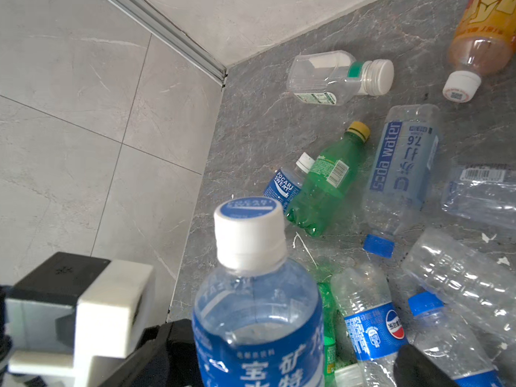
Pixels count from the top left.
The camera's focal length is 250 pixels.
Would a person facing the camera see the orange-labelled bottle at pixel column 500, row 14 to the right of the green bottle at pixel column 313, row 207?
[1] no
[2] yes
1
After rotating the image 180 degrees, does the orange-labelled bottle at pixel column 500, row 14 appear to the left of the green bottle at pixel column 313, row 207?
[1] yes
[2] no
1
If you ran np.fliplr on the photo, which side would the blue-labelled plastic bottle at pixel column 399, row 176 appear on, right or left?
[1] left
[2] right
1
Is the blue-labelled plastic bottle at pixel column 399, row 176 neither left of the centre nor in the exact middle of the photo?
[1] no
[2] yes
2
